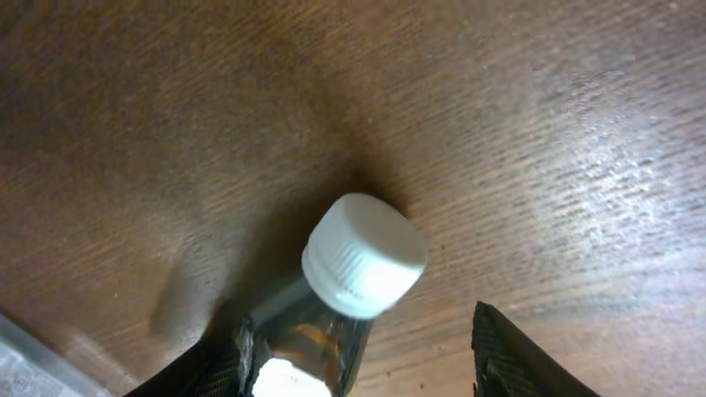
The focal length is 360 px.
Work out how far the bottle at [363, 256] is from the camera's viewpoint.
91 millimetres
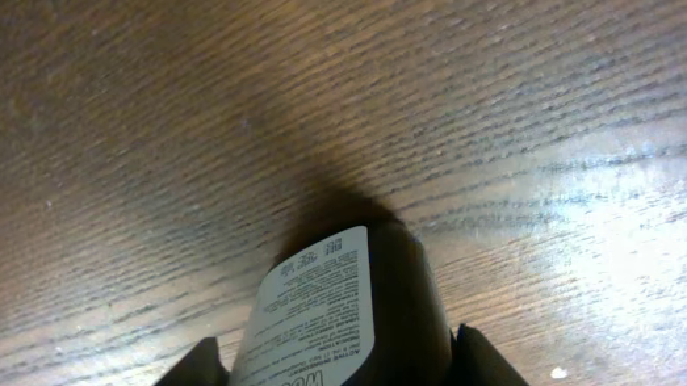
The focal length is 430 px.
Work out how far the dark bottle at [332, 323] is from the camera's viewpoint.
83 millimetres
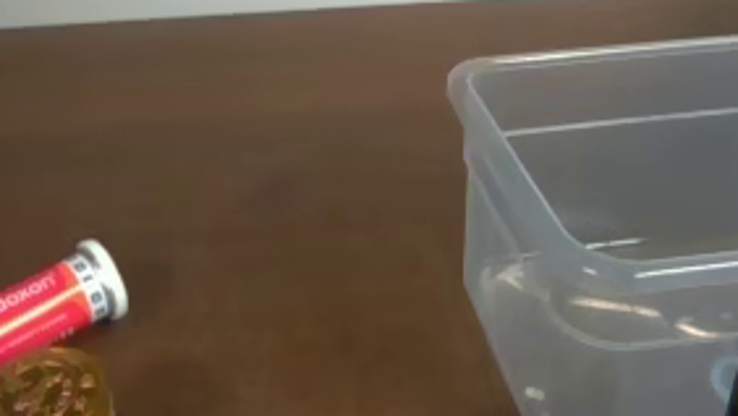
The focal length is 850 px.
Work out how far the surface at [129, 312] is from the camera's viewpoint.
357 millimetres
